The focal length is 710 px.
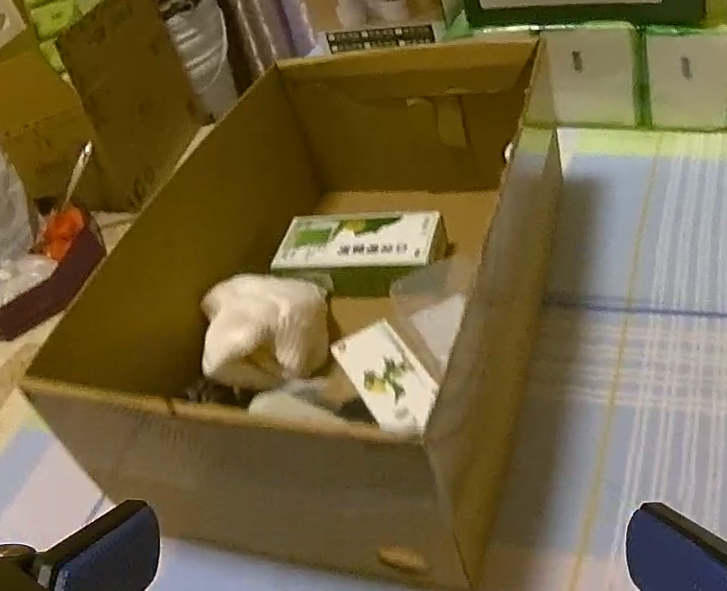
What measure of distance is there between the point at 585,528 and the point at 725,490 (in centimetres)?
7.7

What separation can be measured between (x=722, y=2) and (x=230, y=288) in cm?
47.5

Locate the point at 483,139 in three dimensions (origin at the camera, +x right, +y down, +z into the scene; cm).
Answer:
(9.0, -11.8, 53.0)

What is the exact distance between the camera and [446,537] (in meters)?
0.286

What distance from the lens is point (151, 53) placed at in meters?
1.432

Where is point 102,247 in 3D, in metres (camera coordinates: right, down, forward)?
(-0.460, -0.089, 1.210)

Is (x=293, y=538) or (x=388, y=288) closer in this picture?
(x=293, y=538)

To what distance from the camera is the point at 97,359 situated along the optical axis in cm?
38.0

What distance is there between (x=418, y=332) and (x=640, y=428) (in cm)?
15.5

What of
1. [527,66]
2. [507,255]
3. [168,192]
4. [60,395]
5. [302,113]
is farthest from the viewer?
[302,113]

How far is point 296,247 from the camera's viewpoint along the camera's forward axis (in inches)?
20.33

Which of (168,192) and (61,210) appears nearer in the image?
(168,192)

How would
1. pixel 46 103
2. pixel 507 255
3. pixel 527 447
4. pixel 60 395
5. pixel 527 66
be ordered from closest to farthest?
pixel 60 395
pixel 507 255
pixel 527 447
pixel 527 66
pixel 46 103

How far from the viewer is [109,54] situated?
1284 mm

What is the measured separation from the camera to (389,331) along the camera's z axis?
0.436m

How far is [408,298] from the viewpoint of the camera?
18.48 inches

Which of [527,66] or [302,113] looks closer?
[527,66]

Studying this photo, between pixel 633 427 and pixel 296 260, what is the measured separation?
256 mm

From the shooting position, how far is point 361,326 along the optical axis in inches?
19.01

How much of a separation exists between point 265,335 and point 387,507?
0.172 metres

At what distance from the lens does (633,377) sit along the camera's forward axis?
0.397m

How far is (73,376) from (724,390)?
1.183 ft

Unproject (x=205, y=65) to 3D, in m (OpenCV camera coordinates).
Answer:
(-0.379, -0.552, 1.638)
